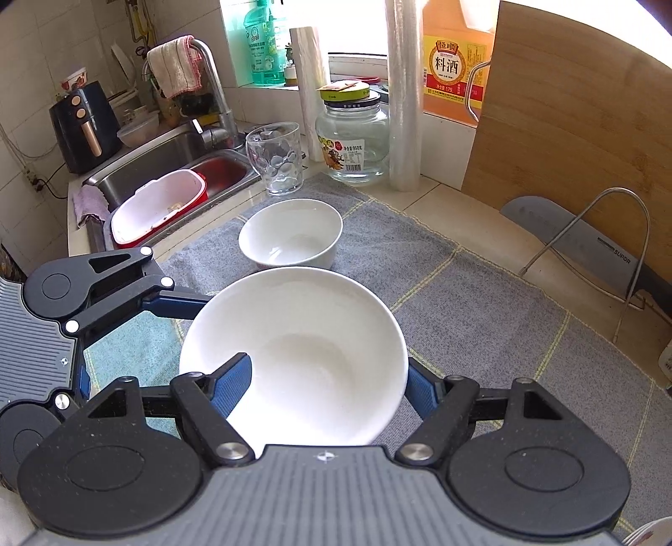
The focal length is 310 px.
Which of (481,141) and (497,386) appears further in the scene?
(481,141)

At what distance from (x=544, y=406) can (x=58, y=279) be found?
0.216m

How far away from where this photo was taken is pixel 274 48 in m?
0.565

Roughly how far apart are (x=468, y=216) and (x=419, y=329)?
201 millimetres

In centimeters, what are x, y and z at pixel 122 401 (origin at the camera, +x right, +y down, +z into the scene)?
(-6.0, 3.4, 7.4)

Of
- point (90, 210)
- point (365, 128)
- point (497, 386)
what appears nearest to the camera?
point (497, 386)

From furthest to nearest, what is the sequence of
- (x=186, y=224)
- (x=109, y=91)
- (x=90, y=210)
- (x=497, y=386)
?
(x=109, y=91) → (x=90, y=210) → (x=186, y=224) → (x=497, y=386)

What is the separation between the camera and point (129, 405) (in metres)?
0.069

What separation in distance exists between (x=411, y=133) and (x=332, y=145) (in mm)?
114

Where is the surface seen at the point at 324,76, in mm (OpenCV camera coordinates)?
(1, -336, 419)

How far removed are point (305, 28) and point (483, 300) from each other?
1.485 feet

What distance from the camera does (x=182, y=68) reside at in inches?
19.20

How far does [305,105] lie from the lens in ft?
1.496

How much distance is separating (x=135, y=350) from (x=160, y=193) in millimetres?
423

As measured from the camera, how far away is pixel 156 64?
482mm

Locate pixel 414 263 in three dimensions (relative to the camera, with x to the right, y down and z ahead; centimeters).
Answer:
(9.9, -2.5, 33.2)

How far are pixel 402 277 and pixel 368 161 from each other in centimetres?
20.6

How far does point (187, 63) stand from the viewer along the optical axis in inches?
18.96

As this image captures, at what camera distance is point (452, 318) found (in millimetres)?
285

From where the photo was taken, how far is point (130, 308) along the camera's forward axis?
14.4 centimetres

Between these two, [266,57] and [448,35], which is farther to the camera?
[266,57]

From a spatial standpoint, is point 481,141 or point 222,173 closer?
point 481,141

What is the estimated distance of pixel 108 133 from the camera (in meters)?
0.784
